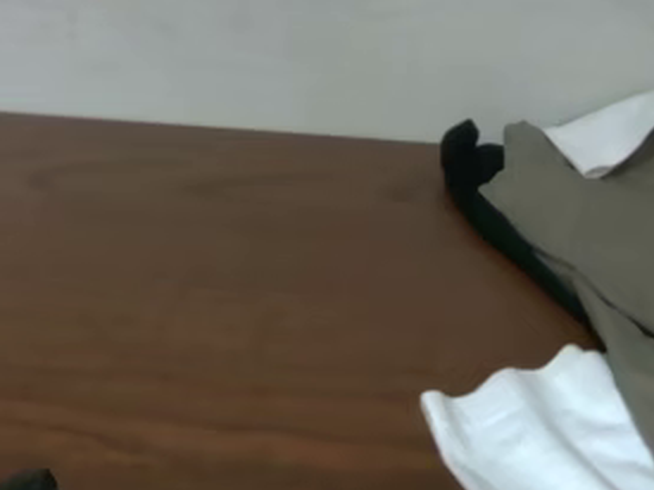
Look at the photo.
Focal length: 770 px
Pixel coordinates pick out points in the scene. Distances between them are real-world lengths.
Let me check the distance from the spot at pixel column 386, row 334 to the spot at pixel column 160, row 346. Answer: Best guess: 0.112 m.
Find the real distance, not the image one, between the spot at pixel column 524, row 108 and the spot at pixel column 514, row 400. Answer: Looks like 0.310 m.
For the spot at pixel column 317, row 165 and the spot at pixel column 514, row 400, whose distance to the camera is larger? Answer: Probably the spot at pixel column 317, row 165.
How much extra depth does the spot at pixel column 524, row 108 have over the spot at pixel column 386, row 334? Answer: Depth difference is 0.189 m.
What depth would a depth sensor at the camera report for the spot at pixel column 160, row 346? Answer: It's roughly 0.393 m from the lens.
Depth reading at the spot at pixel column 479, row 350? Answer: It's roughly 0.390 m from the lens.
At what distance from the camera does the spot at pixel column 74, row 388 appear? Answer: 0.367 m.
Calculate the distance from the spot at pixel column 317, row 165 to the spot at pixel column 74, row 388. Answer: About 0.266 m.
